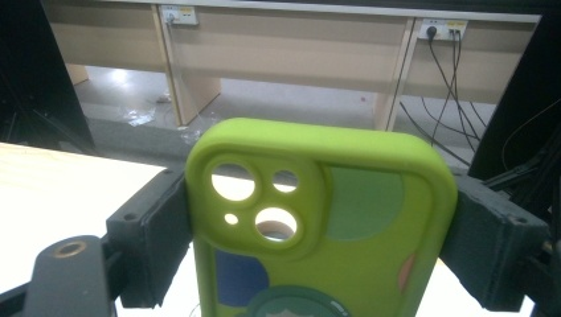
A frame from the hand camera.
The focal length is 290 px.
Please determine how far apart the lime-green phone case at pixel (323, 223) and the spot at pixel (188, 222) are. Measure in inches. Return JSON.
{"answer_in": 1.5}
I'd like to know the distance between the spot at pixel (220, 267) and the spot at pixel (162, 32). Measure in inches. Return JSON.
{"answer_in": 64.0}
For this image, determine the depth of the lime-green phone case at pixel (323, 223). Measure in inches. Return JSON.
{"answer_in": 2.9}
Distance of the spot at pixel (414, 127) relative to the spot at pixel (455, 184) in inches? Return JSON.
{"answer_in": 70.3}
Hey, which is nearer the camera, the spot at pixel (188, 222) or the spot at pixel (162, 32)? Return JSON.
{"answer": "spot at pixel (188, 222)"}
Where along the depth axis is the spot at pixel (414, 127), counting from the camera in inches? Return JSON.
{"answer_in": 66.3}
Is the spot at pixel (455, 184) less than 2 in away from where the picture was taken? Return JSON.
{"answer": false}
